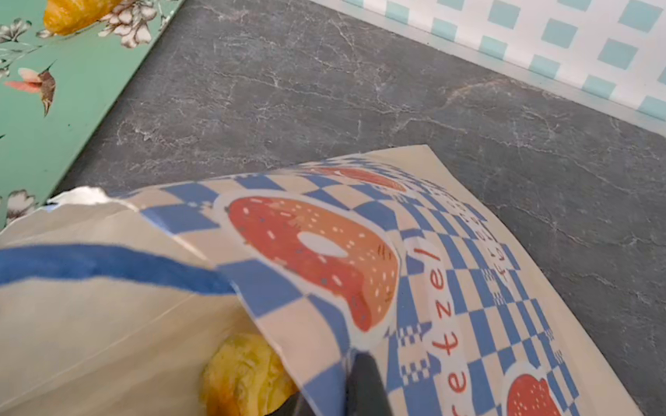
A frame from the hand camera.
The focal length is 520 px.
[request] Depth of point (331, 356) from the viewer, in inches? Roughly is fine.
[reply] approximately 3 inches
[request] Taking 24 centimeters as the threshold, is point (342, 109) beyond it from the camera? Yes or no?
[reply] yes
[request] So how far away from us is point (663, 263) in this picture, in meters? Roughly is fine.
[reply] approximately 0.46 meters
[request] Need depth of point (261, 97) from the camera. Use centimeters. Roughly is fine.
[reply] approximately 53 centimeters
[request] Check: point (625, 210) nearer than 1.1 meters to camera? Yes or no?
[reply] yes
